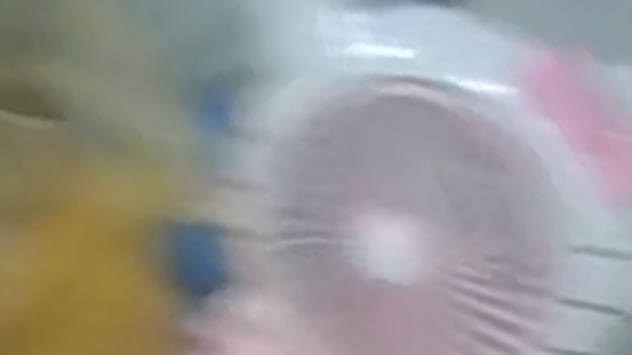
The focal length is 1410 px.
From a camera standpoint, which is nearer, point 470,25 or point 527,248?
point 527,248

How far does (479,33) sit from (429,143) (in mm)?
115

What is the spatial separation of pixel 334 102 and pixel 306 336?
147 millimetres

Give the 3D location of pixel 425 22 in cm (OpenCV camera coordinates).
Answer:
(6.8, -9.6, 87.1)

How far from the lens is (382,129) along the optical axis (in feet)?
2.784

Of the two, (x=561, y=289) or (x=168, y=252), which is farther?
(x=168, y=252)

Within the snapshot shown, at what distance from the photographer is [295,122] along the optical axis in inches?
34.07

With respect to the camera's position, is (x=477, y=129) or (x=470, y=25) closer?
(x=477, y=129)

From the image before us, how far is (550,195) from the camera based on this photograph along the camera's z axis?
80.2 cm

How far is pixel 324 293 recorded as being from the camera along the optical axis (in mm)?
871

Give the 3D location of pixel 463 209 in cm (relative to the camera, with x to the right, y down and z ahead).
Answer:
(8.6, 1.9, 82.7)

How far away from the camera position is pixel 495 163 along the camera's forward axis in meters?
0.818

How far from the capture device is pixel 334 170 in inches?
34.28

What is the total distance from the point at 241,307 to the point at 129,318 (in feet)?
0.254

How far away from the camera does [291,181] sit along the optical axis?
0.874 m

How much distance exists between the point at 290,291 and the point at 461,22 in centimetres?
20.1

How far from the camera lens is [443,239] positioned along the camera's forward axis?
835 millimetres

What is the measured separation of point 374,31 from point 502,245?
148mm

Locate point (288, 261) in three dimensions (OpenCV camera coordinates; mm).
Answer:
(-17, 53, 886)

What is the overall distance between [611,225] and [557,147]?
0.192 feet

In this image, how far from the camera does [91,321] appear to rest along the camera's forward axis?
2.680 ft
